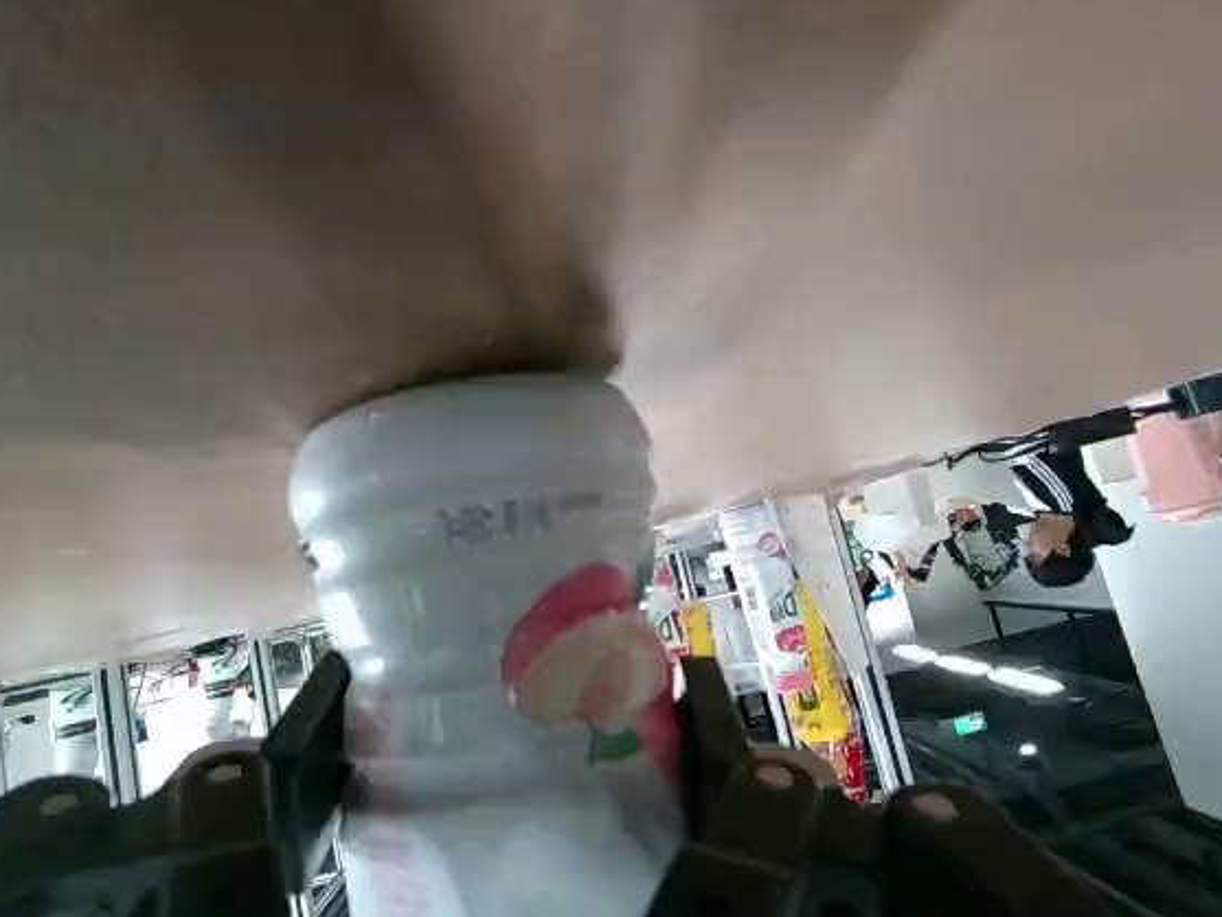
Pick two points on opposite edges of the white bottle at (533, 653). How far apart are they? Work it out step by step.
Physical span ≈ 4.3 cm
Endpoints: (355, 671), (658, 642)
Span in the image = sqrt((658 - 355)^2 + (671 - 642)^2) = 304 px
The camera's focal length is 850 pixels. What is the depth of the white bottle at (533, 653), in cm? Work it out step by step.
Distance = focal length * physical span / span in the image = 850 * 4.3 / 304 = 12.0 cm
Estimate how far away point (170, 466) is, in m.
0.14
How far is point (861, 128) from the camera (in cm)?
7.7
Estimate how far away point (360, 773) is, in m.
0.12
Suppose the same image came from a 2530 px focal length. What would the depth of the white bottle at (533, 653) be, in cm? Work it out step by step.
Distance = focal length * physical span / span in the image = 2530 * 4.3 / 304 = 35.8 cm
